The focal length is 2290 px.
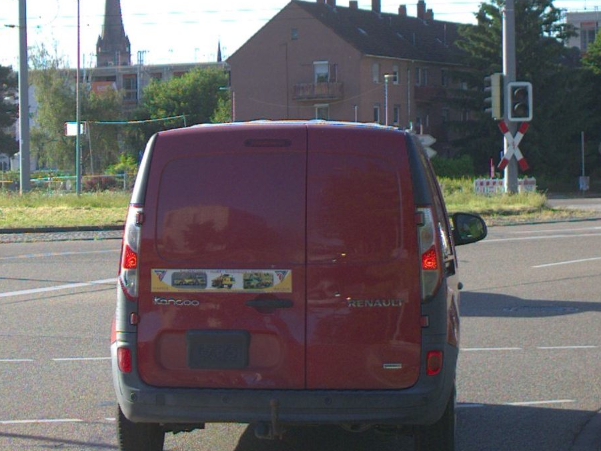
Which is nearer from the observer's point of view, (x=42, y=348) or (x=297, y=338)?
(x=297, y=338)

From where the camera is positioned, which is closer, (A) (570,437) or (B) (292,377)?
(B) (292,377)

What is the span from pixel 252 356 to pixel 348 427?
0.57 metres

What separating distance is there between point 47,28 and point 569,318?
5071 centimetres

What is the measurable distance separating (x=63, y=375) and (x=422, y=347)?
5.91 m

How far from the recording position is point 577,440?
1325 cm

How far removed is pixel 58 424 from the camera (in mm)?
13520

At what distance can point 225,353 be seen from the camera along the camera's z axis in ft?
35.7

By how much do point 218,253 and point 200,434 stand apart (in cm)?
103

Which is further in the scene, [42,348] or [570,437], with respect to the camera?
[42,348]

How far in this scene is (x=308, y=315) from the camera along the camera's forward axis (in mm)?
10816

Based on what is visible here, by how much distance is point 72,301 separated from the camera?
79.7ft

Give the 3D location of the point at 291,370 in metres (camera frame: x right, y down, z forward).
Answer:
(-0.04, 0.68, 10.84)

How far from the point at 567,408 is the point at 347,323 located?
4.25m

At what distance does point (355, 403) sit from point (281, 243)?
83 cm

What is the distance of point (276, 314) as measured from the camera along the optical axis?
1084 cm

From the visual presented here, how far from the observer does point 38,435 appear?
12808 millimetres

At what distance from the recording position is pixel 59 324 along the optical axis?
2121 cm

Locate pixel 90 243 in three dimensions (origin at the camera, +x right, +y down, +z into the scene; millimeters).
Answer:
(-3472, 293, 37625)

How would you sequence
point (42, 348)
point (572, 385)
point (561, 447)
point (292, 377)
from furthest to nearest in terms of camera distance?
point (42, 348)
point (572, 385)
point (561, 447)
point (292, 377)

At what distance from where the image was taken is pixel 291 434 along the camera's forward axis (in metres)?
10.8

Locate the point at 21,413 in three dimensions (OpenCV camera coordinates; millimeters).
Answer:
(-1708, 1147, 13962)

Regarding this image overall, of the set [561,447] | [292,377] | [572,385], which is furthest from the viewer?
[572,385]
